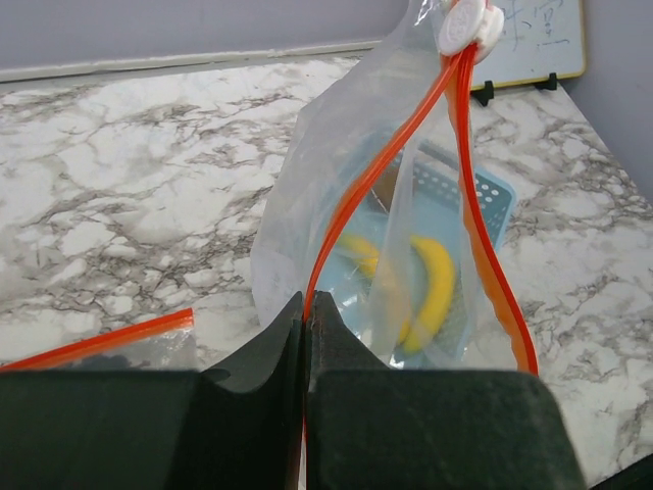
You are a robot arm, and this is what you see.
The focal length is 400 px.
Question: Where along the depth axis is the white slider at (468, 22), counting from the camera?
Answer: Close to 77 millimeters.

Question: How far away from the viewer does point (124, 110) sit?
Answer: 555 millimeters, roughly.

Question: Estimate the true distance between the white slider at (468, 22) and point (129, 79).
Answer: approx 633 millimeters

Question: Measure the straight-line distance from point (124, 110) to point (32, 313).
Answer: Around 297 millimeters, point to point.

